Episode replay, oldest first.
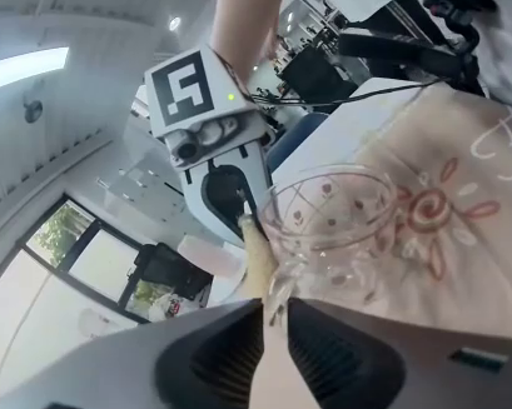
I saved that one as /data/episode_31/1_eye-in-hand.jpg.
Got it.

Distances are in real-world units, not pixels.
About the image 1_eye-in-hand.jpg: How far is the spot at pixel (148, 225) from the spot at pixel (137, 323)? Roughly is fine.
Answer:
1.2 metres
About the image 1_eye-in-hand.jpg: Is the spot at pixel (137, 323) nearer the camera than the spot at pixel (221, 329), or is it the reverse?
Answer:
The spot at pixel (221, 329).
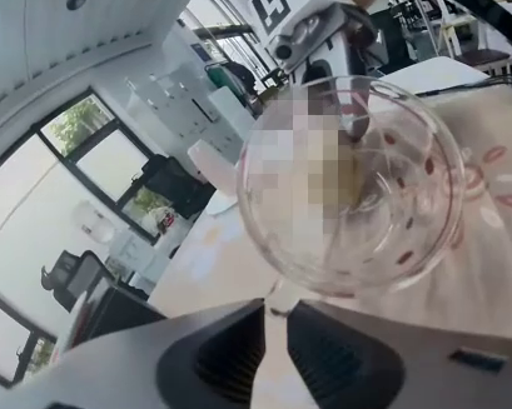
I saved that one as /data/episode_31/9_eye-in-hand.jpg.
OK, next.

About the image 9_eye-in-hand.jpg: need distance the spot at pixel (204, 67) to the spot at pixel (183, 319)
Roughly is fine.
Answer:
Looks like 3.8 metres.
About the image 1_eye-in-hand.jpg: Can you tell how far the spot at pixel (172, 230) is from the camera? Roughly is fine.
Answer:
About 2.1 metres.
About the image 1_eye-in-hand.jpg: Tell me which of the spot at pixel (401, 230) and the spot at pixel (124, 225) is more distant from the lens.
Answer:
The spot at pixel (124, 225) lies farther out.
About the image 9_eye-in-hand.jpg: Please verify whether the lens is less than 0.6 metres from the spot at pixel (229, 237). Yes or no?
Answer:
Yes
